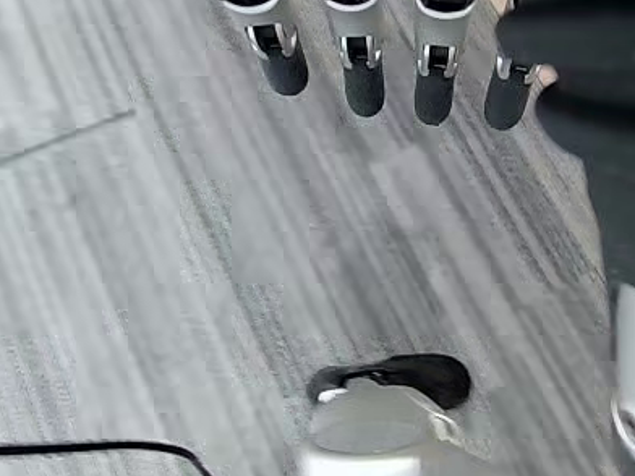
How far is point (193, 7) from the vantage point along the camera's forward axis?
2.414 feet

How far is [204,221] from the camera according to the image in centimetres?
66.1

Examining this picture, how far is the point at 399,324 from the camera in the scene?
61.0cm

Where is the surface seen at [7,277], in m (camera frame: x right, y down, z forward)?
(-0.355, 0.046, 0.663)

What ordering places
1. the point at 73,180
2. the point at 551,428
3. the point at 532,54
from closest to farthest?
the point at 532,54 < the point at 551,428 < the point at 73,180

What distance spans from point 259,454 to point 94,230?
0.332 meters

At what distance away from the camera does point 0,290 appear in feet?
2.163

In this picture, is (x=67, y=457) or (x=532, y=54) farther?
(x=67, y=457)

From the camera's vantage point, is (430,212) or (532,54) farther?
(430,212)

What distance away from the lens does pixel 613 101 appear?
5.8 cm

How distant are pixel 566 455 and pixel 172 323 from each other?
485mm

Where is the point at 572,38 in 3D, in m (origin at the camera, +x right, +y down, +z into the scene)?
(0.030, -0.024, 0.057)

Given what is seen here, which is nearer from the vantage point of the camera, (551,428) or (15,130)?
(551,428)

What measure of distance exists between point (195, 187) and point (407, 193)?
0.879 ft

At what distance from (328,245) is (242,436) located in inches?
9.41

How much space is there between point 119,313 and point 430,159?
1.386 ft

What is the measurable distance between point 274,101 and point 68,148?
26.0 cm

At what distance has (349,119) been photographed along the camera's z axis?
0.681 metres

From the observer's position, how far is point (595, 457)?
0.553m

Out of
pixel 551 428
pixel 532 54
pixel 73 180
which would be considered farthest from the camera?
pixel 73 180

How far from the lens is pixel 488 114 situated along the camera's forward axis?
0.575ft

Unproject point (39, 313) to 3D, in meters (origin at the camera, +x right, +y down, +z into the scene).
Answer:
(-0.313, 0.086, 0.649)

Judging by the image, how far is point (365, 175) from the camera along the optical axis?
659 mm
